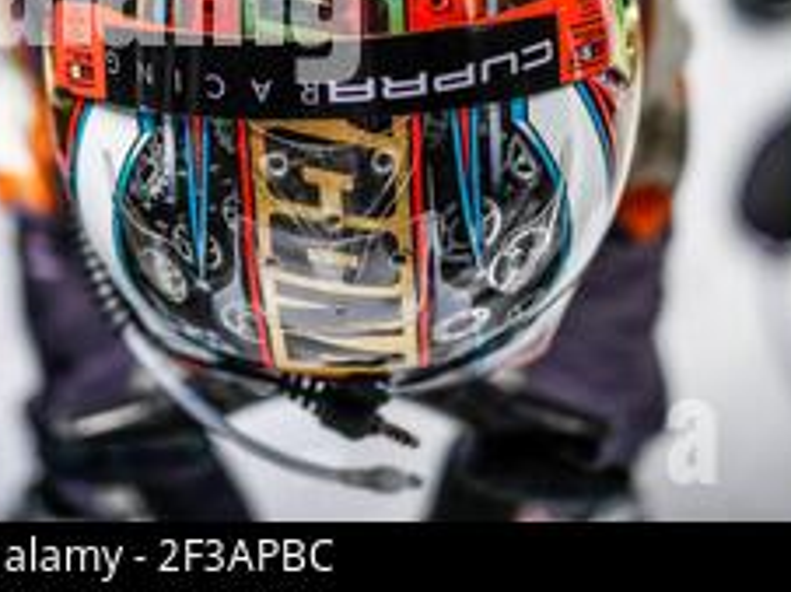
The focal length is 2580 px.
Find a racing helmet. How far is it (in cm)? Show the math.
Pixel: (341, 110)
Edge pixels: (54, 89), (628, 131)
Size in pixels = sqrt((628 - 54)^2 + (131 - 89)^2) = 576 px
Actual size: about 25.0 cm
Depth = focal length * actual size / size in pixels = 2580 * 25.0 / 576 = 112.0 cm
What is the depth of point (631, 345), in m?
1.38
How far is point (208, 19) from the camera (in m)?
1.10
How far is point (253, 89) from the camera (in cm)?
109.9
